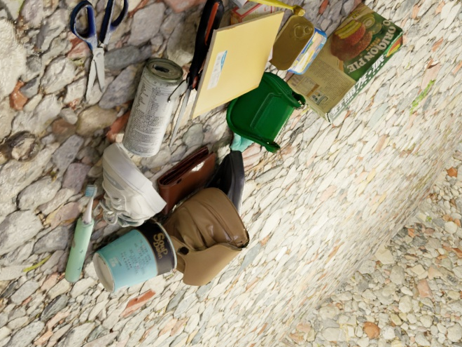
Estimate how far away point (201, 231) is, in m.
1.176
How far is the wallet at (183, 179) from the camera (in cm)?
120.2
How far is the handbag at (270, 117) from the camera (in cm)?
116.6
